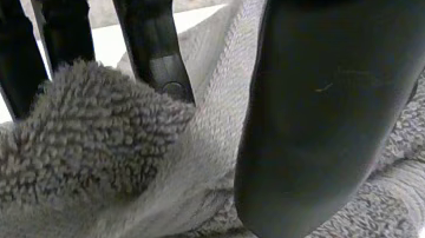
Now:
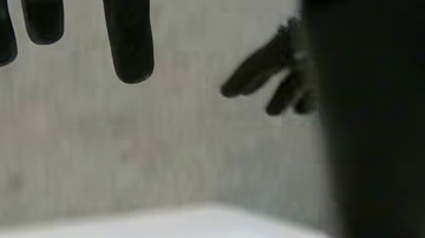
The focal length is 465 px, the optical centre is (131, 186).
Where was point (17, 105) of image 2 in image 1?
out of view
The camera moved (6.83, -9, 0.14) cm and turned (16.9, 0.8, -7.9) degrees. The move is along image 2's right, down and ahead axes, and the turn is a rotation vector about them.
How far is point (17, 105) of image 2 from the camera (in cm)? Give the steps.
In image 1: out of view, so can't triangulate
Depth: about 67.0 cm
